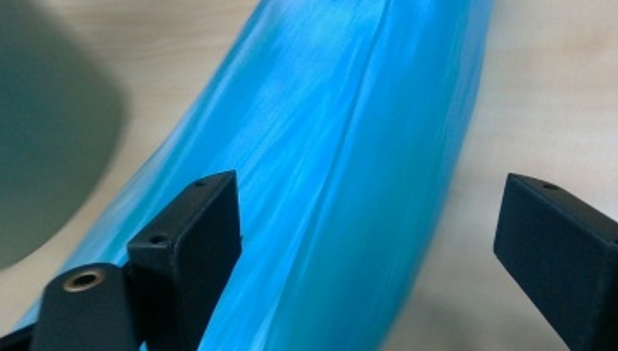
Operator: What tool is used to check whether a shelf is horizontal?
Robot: A spirit level
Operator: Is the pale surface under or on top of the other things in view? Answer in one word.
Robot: Under
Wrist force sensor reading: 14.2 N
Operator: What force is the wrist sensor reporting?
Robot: The wrist sensor is reporting 14.2 N.
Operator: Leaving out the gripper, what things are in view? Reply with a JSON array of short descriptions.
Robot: ["shiny blue plastic-looking item", "grey-green object with a rounded edge", "pale surface"]
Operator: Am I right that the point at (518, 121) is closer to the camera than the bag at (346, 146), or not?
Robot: yes
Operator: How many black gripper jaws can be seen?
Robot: Two black gripper jaws can be seen.
